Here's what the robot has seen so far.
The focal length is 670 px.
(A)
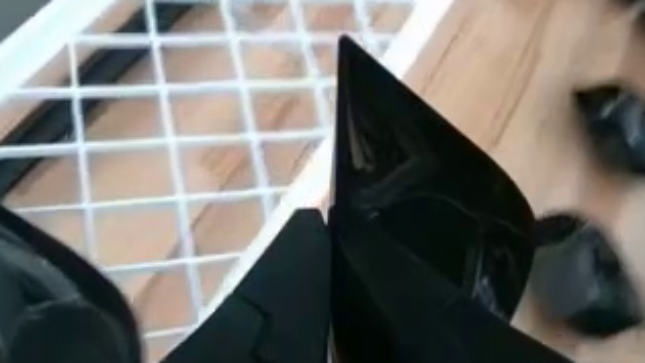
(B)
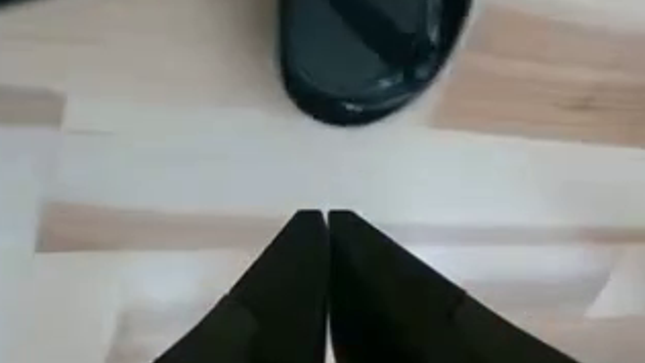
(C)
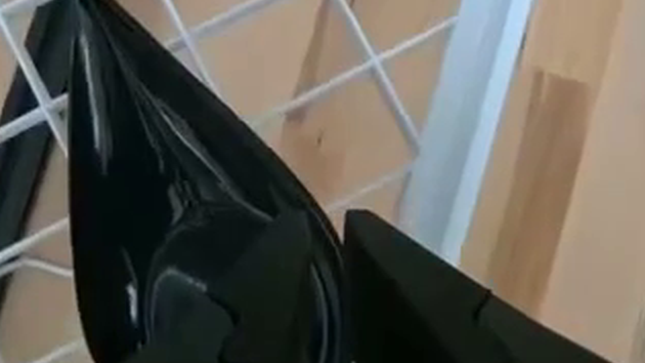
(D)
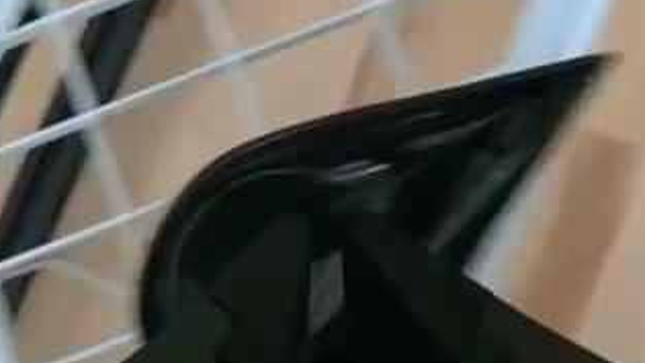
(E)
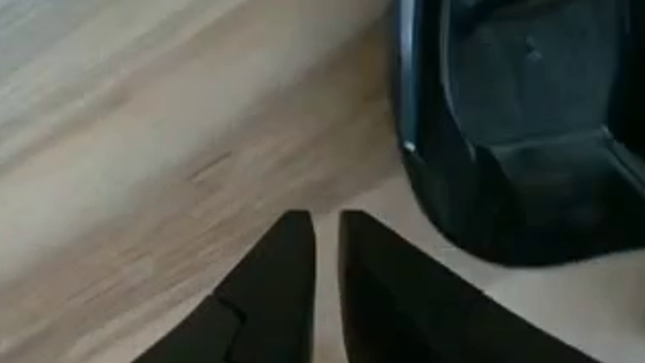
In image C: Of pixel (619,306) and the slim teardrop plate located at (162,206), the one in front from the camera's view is the slim teardrop plate located at (162,206).
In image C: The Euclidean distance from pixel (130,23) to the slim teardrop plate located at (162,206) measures four centimetres.
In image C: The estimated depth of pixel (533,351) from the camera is six centimetres.
